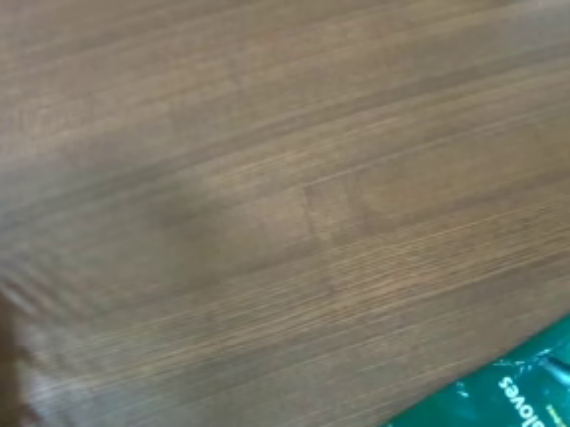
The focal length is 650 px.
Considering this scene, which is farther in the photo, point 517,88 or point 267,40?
point 267,40

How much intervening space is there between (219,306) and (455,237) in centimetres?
15.5

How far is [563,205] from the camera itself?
0.403 m

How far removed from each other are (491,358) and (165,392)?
0.191 metres

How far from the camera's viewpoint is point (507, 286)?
0.381m

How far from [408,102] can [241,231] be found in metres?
0.153

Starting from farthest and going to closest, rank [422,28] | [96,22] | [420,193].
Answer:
1. [96,22]
2. [422,28]
3. [420,193]

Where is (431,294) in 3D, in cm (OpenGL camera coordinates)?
(9.0, -5.0, -38.7)

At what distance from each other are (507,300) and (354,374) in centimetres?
10.4

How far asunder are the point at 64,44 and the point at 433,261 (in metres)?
0.340

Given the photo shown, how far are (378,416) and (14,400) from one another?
21.1 cm

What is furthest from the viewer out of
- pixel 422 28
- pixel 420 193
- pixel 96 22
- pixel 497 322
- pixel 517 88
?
pixel 96 22

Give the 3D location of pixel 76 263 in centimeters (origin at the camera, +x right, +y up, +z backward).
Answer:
(-13.0, -3.3, -44.4)

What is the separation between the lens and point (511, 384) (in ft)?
1.101

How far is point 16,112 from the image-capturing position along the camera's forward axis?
1.706ft

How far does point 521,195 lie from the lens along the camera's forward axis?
0.412 metres

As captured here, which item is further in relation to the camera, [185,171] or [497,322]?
[185,171]

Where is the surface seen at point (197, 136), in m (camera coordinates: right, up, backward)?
(-0.059, 0.054, -0.482)

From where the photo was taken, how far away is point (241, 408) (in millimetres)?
374

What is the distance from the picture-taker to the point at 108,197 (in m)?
0.467

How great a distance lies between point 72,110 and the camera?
513mm

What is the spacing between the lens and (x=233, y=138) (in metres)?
0.476

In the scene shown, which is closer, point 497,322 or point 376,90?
point 497,322
